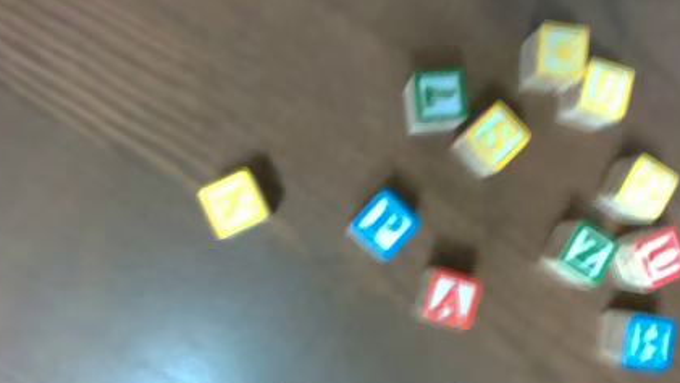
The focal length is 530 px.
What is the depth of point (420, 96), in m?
0.307
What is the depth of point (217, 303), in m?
0.324
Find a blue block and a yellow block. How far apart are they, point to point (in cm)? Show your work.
Blue block: at (386, 223), depth ≈ 30.4 cm
Yellow block: at (651, 181), depth ≈ 31.8 cm
Offset across the image ≈ 16.4 cm
Depth offset = 31.8 - 30.4 = 1.4 cm
Total distance = √(offset across the image² + depth offset²) = √(16.4² + 1.4²) = 16.5 cm
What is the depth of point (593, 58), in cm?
34.7
